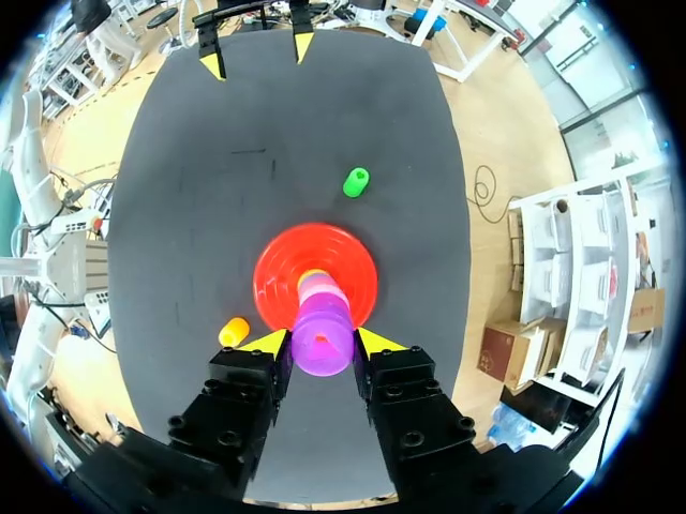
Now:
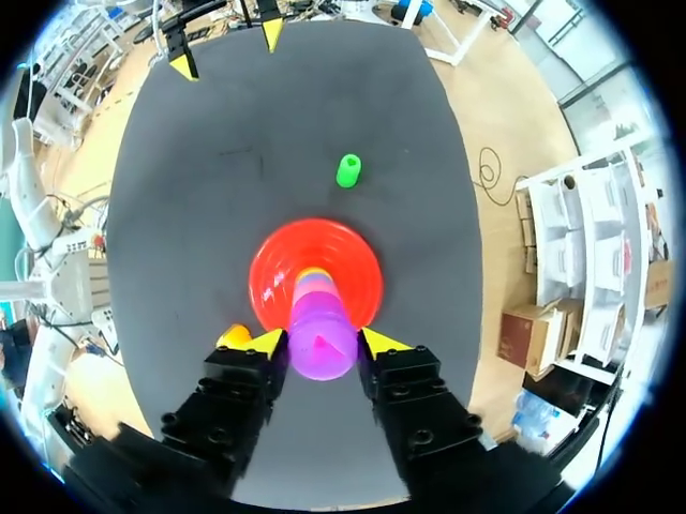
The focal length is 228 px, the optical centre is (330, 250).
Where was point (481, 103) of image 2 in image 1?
[483, 121]
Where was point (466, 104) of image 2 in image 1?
[468, 121]
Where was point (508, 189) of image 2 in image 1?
[501, 207]
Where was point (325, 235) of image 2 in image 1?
[329, 239]
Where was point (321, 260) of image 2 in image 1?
[323, 263]
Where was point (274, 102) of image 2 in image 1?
[290, 107]
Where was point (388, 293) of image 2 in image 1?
[382, 298]
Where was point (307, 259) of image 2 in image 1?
[310, 261]
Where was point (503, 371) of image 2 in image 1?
[482, 383]
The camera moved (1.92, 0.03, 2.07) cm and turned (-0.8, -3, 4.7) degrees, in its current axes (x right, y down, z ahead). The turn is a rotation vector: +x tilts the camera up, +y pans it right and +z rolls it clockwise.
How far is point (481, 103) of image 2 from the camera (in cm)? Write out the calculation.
Match in image 1: (483, 121)
Lens distortion: too large to triangulate
Depth ≈ 110.7 cm
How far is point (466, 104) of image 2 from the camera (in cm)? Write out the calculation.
Match in image 1: (468, 121)
Lens distortion: too large to triangulate
Depth ≈ 110.5 cm
